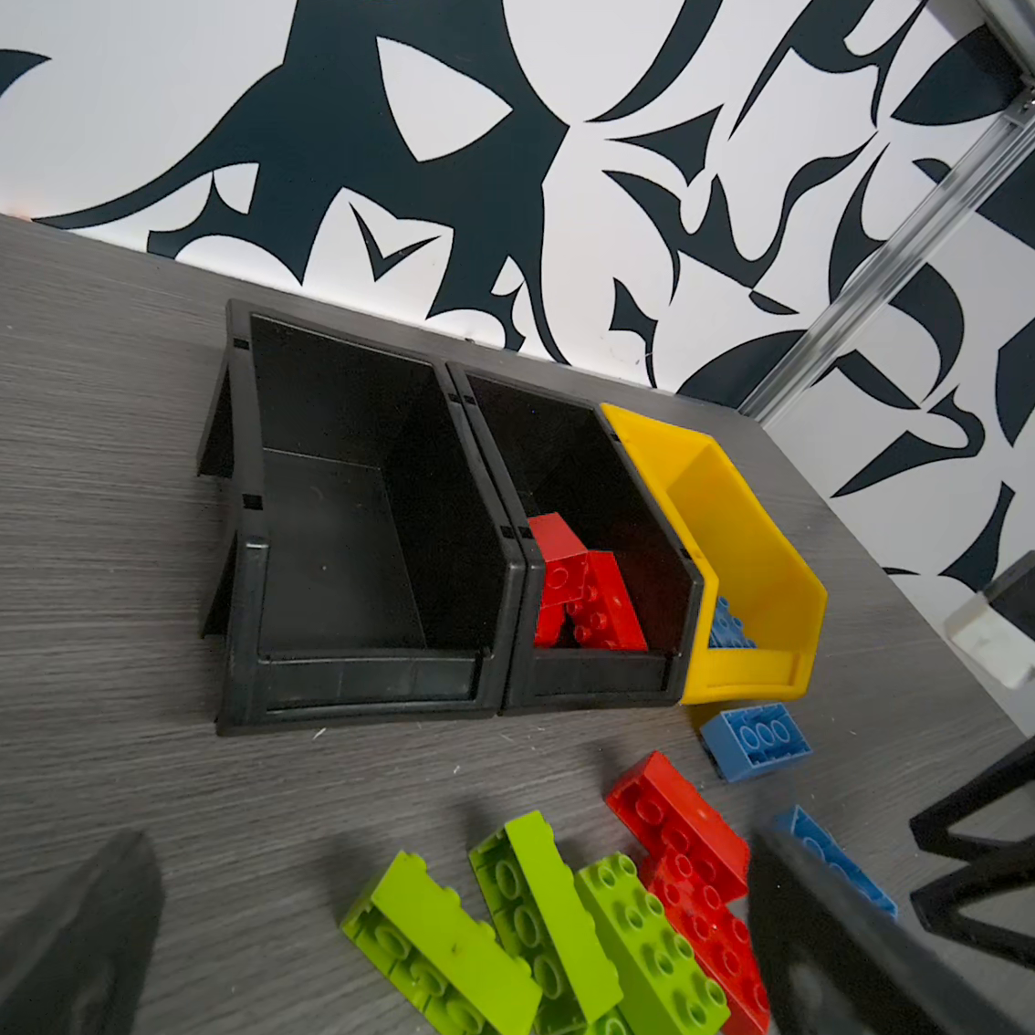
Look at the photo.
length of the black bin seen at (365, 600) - 0.19m
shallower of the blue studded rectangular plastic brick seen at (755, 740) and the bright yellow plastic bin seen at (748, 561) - the blue studded rectangular plastic brick
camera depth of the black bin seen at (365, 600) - 0.32m
